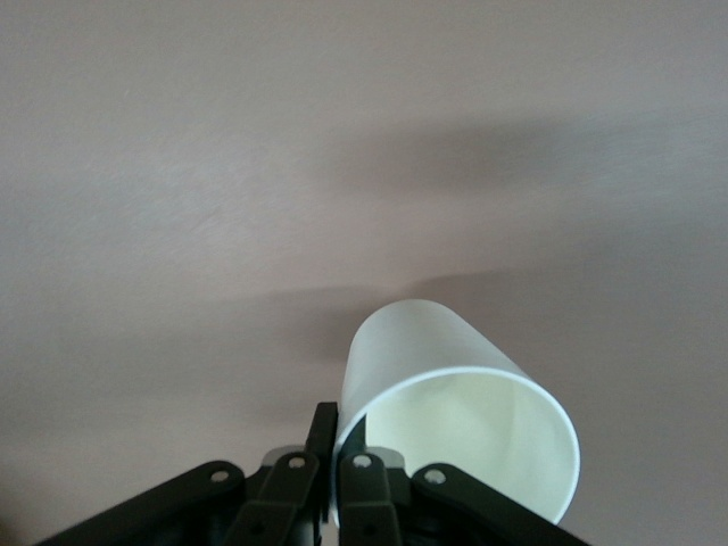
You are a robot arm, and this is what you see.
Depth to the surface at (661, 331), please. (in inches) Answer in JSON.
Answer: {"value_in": 9}
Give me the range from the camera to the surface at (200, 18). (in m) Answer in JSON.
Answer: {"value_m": 0.21}
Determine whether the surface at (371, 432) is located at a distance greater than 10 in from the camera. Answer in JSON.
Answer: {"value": false}
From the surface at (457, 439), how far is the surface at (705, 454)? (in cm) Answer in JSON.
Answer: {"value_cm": 18}
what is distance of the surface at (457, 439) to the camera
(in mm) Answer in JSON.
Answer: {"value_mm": 184}
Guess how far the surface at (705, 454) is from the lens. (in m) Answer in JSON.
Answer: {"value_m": 0.26}
